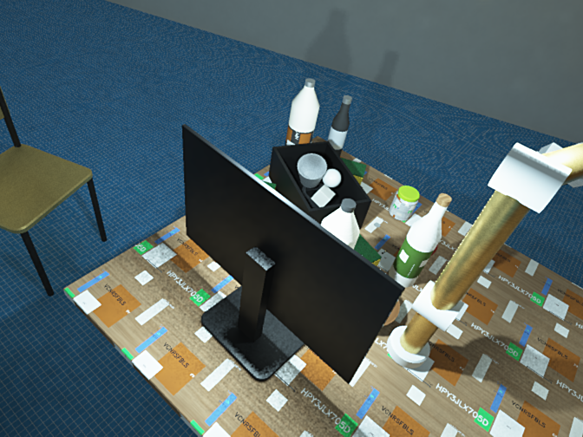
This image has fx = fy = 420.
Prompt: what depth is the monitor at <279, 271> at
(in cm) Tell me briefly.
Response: Somewhere near 78.5cm.

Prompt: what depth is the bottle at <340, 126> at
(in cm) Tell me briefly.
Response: Somewhere near 143.4cm.

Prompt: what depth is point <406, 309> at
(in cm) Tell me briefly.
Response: Somewhere near 109.5cm.

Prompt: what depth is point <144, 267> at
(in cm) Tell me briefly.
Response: Somewhere near 106.4cm.

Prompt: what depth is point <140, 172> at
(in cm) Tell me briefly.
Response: Somewhere near 261.0cm.

